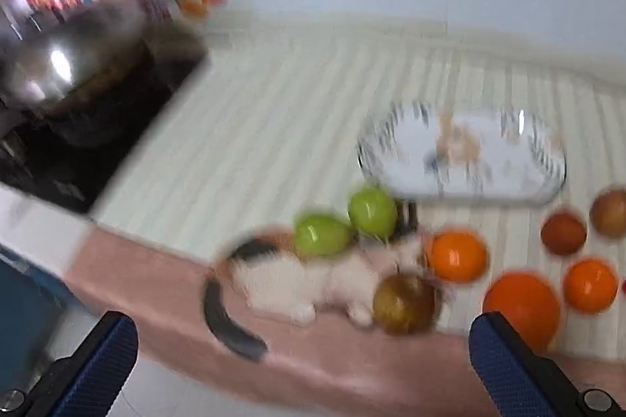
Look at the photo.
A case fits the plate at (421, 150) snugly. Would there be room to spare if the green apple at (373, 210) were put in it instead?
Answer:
Yes.
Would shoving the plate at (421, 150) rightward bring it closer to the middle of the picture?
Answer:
No.
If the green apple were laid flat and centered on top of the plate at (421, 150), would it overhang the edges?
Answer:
No.
